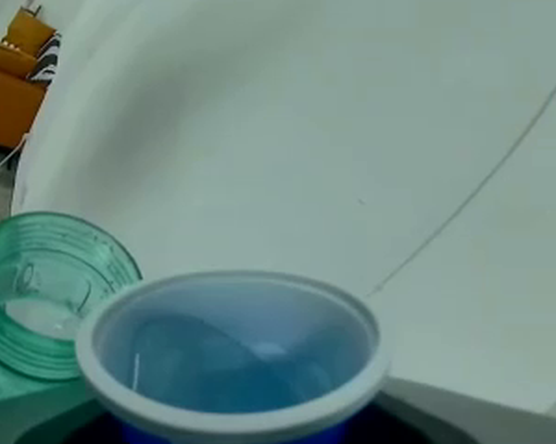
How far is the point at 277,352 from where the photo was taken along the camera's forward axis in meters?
0.09

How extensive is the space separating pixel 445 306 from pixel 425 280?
0.60 inches

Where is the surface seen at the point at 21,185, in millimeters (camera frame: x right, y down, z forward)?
(-1044, -160, 862)

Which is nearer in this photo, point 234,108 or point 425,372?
point 425,372

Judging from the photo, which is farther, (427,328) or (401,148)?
(401,148)

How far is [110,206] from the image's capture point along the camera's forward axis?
31.1cm

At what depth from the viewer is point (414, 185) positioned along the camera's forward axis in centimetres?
13.9

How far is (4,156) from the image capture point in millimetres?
1204

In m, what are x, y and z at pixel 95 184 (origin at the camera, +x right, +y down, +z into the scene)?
(-0.268, -0.059, 0.358)

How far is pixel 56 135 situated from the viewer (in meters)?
0.63

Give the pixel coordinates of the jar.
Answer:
(43, 295)

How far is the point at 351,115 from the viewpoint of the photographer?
0.545 ft

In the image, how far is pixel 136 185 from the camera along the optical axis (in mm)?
285

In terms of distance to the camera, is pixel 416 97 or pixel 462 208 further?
pixel 416 97

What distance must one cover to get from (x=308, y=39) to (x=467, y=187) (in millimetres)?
159

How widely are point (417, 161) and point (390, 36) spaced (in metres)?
0.09

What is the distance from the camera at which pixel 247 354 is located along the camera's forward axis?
0.10 metres

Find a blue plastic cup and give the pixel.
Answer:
(228, 389)
